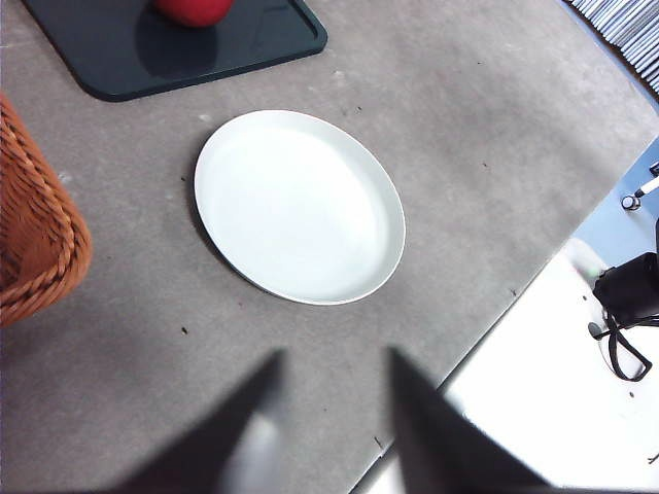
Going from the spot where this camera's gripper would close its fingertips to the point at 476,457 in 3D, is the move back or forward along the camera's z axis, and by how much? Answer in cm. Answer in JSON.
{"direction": "back", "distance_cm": 5.0}

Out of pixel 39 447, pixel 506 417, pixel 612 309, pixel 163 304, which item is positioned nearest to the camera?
pixel 39 447

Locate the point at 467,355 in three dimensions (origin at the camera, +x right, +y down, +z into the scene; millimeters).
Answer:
(116, 96, 414)

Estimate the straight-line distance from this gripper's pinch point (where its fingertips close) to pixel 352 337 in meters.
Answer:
0.253

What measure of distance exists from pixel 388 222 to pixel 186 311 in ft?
0.644

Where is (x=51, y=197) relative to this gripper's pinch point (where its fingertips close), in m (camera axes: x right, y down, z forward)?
(-0.156, -0.057, 0.133)

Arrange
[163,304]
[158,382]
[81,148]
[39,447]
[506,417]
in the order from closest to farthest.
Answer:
1. [39,447]
2. [158,382]
3. [163,304]
4. [81,148]
5. [506,417]

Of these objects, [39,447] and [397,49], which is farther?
[397,49]

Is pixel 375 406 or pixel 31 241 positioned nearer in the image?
pixel 31 241

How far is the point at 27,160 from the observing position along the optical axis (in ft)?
0.851

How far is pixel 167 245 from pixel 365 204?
0.594 feet

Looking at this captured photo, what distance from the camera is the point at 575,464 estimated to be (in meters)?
0.410

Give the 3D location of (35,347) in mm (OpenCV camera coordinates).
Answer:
(-178, 59, 278)

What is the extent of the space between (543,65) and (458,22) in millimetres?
162

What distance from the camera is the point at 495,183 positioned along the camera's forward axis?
1.791ft

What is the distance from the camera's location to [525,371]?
0.437m

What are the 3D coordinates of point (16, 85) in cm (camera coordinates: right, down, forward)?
(-23.6, -11.9, 34.5)

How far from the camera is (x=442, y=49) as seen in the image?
2.065ft

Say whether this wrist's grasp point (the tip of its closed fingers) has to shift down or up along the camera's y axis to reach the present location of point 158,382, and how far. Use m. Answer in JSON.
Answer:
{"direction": "down", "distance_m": 0.056}

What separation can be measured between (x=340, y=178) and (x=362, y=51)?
0.202 metres

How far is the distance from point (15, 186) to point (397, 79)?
0.418 meters

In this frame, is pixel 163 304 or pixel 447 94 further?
pixel 447 94

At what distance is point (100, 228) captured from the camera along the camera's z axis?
32.5 cm

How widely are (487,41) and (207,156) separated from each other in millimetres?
513

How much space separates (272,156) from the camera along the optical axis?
413 millimetres

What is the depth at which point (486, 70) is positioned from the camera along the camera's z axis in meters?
0.654

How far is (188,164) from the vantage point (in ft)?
1.245
